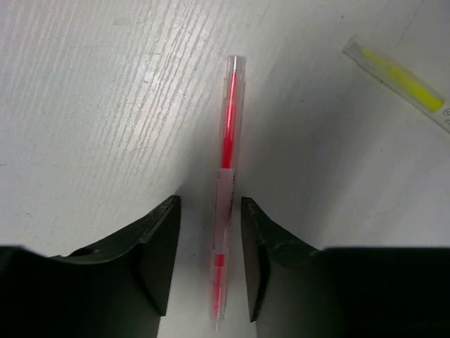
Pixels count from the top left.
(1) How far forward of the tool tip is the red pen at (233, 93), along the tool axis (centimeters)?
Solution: The fingertips would come level with the red pen at (233, 93) after a forward move of 3.3 cm.
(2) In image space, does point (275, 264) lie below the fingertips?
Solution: Yes.
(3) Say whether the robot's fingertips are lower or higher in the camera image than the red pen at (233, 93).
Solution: In the camera image, the robot's fingertips appear lower than the red pen at (233, 93).
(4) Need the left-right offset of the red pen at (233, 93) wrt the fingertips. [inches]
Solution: The lateral offset of the red pen at (233, 93) from the gripper fingertips is 0.5 in right.
